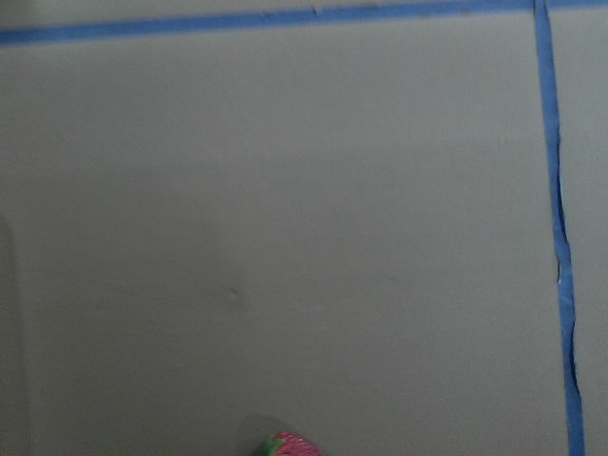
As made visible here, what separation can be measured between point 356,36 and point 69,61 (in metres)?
0.166

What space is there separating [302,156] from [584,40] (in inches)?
7.23

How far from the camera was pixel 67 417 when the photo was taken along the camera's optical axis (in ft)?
0.822

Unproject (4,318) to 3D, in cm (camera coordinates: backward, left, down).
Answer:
(-24.9, 17.0, 5.0)

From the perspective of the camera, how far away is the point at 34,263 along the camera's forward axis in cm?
25.1

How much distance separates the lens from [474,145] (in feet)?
0.856

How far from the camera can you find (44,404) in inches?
9.85

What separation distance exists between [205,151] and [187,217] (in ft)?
0.129

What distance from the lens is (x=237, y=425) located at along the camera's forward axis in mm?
255

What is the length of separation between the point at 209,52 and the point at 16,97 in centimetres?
11.3

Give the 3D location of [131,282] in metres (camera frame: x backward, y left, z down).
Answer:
(-0.253, 0.099, 0.030)

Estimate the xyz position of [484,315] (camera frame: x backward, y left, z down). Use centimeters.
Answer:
(-26.1, -10.6, 5.0)

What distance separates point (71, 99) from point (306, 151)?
0.451ft

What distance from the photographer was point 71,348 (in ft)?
0.824

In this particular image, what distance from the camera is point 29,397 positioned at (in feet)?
0.819

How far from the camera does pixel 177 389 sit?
0.254 metres

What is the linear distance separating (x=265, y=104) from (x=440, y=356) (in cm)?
17.9

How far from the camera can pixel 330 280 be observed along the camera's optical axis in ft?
0.844
